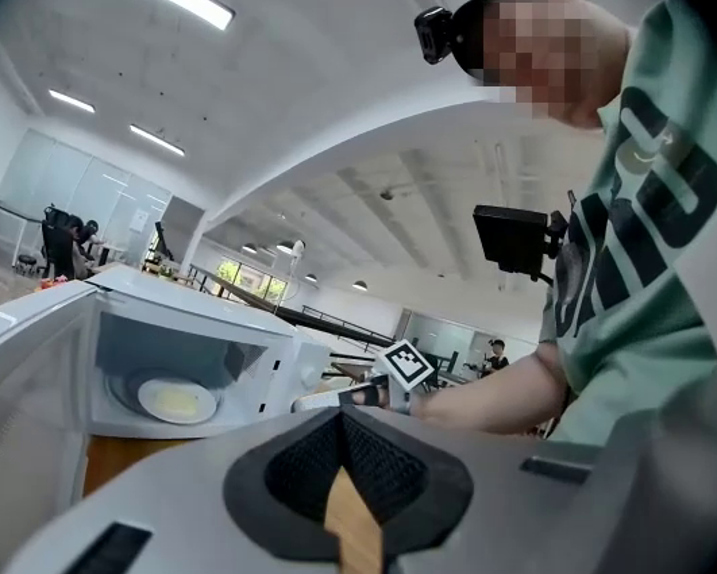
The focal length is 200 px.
Is the spot at x=296, y=363 further away from the camera than the spot at x=195, y=178? Yes or no?

No

Q: distance between the spot at x=331, y=272 and the spot at x=312, y=204 in centimetres? Digits only.

273

Is the spot at x=331, y=272 more than 300 cm from where the picture was taken? Yes or no?

Yes

What margin of depth does the spot at x=505, y=280 have over the spot at x=250, y=413 in centimetres? Digits only.

431

